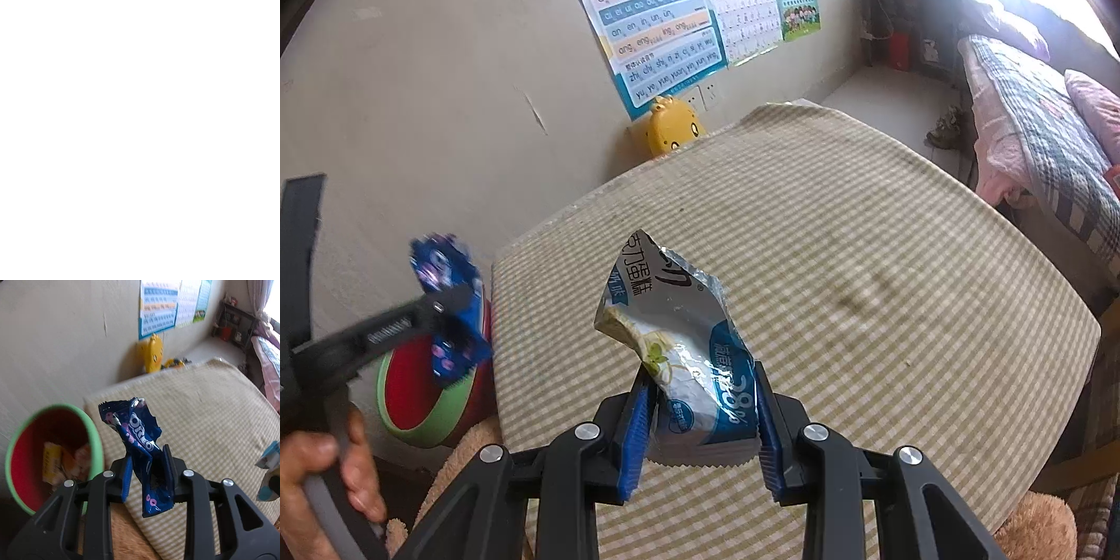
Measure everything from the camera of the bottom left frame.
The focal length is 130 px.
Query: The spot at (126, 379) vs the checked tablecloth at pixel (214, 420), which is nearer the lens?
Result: The checked tablecloth at pixel (214, 420).
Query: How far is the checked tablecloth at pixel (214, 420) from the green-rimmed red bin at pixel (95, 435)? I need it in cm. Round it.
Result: approx 25 cm
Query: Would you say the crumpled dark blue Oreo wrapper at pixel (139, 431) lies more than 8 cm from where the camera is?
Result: Yep.
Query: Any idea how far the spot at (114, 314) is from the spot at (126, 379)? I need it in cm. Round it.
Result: That's roughly 36 cm.
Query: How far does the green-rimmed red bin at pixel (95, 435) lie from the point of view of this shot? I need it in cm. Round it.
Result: About 21 cm.
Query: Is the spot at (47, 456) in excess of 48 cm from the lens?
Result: Nope.
